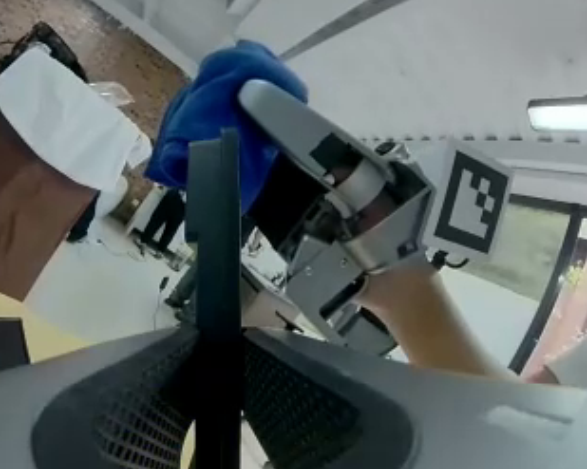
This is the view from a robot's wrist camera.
Tell me if the spot at (359, 242) is farther away than the spot at (158, 33).
Answer: No
Find which of the cloth at pixel (208, 105) and the spot at pixel (217, 283) lies farther from the camera. Reply in plain English.
Answer: The cloth.
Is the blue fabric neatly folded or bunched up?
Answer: bunched up
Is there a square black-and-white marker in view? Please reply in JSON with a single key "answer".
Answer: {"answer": "yes"}
How far is it from the cloth at pixel (208, 105) over to the spot at pixel (217, 283)? [centimetres] Round it. Reply in plain English.
Answer: Roughly 12 centimetres in a straight line.
If I'm looking through this camera, how far away is the spot at (416, 228)? [centimetres] Round it. Reply in plain English.
Answer: The depth is 17 centimetres.
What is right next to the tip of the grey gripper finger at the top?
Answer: a blue cloth
